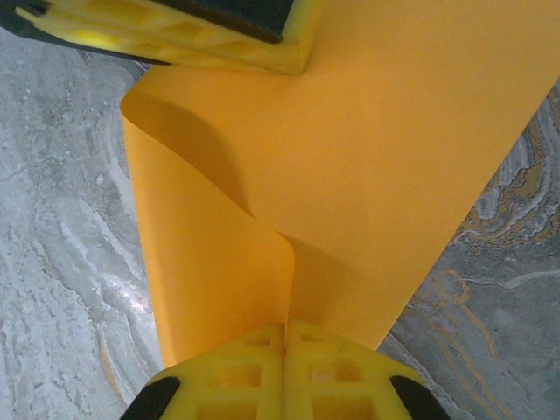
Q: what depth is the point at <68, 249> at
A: It's about 108 mm away.
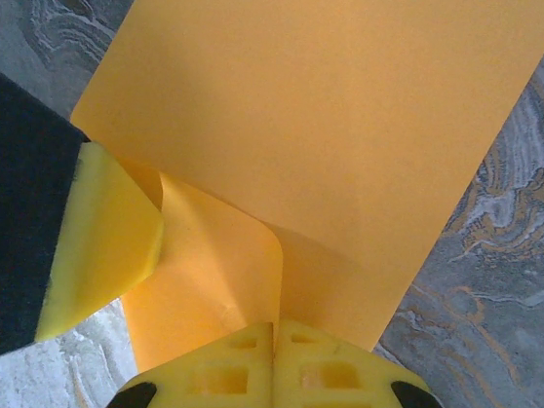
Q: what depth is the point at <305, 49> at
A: It's about 98 mm away.
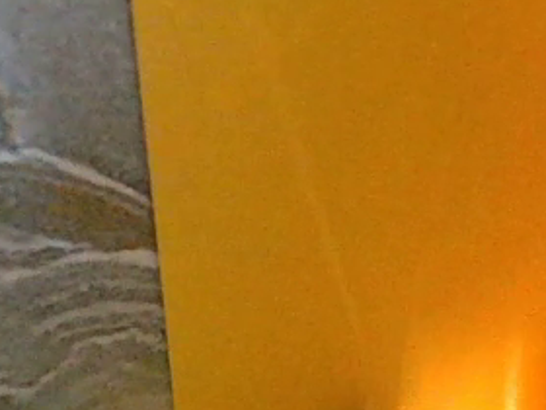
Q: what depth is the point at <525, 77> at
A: It's about 68 mm away.
